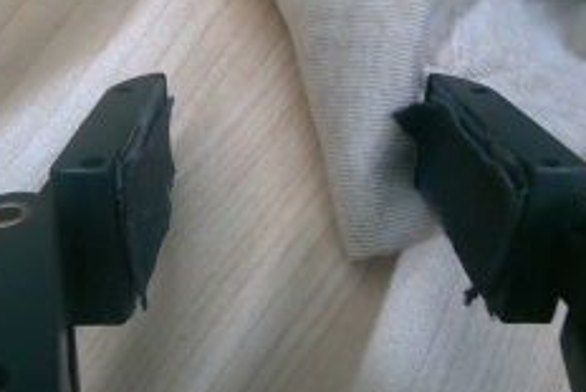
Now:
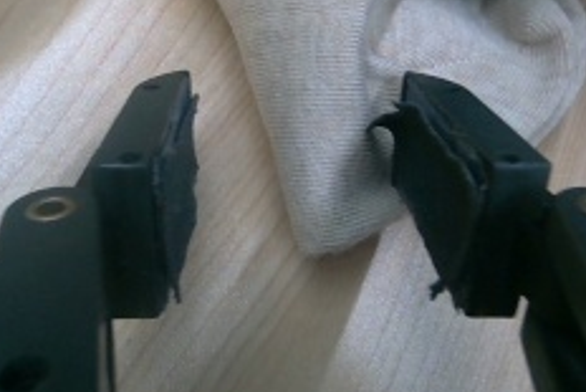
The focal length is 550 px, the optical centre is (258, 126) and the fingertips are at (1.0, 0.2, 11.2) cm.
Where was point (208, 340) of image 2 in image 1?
[259, 339]
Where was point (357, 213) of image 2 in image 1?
[404, 218]
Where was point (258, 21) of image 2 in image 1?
[316, 27]
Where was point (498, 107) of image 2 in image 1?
[554, 118]
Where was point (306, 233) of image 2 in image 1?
[352, 237]
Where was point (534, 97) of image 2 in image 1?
out of view
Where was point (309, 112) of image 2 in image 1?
[360, 119]
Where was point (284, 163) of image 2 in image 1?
[332, 168]
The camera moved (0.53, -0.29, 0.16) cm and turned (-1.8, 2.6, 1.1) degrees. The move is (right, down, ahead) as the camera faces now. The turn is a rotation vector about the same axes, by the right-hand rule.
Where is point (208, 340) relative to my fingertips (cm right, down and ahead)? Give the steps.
Same point in image 1: (259, 339)
Lens distortion: small
Corrected for the turn = (259, 339) rotated by (1.8, -2.6, -1.1) degrees = (238, 320)
Shift in x = 238 - 208 = 30 px
Pixels from centre = 238 - 258 = -20 px
Depth = (focal length * move right - pixels from centre * move ahead) / shift = (550 * 0.53 - (-20) * 0.16) / 30 = (291.5 - (-3.2)) / 30 = 294.7 / 30 = 9.8 cm
Right of the camera = (x - centre x) * depth / focal length = (208 - 258) * 9.8 / 550 = -0.9 cm
Down from the camera = (y - centre y) * depth / focal length = (340 - 126) * 9.8 / 550 = 3.8 cm
Offset = (right, down, depth) - fingertips = (-0.9, 3.8, 9.8) - (1.0, 0.2, 11.2) = (-1.9, 3.6, -1.4) cm
Is that point where the fingertips would close? no
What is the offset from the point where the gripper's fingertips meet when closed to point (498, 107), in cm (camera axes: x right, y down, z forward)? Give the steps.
Same point in image 1: (554, 118)
Lens distortion: small
Corrected for the turn = (554, 118) rotated by (1.8, -2.6, -1.1) degrees = (522, 96)
Shift in x = 522 - 498 = 24 px
Pixels from centre = 522 - 258 = 264 px
Depth = (focal length * move right - pixels from centre * move ahead) / shift = (550 * 0.53 - 264 * 0.16) / 24 = (291.5 - 42.24) / 24 = 249.26 / 24 = 10.4 cm
Right of the camera = (x - centre x) * depth / focal length = (498 - 258) * 10.4 / 550 = 4.5 cm
Down from the camera = (y - centre y) * depth / focal length = (107 - 126) * 10.4 / 550 = -0.4 cm
Offset = (right, down, depth) - fingertips = (4.5, -0.4, 10.4) - (1.0, 0.2, 11.2) = (3.5, -0.6, -0.8) cm
Is that point where the fingertips would close? maybe
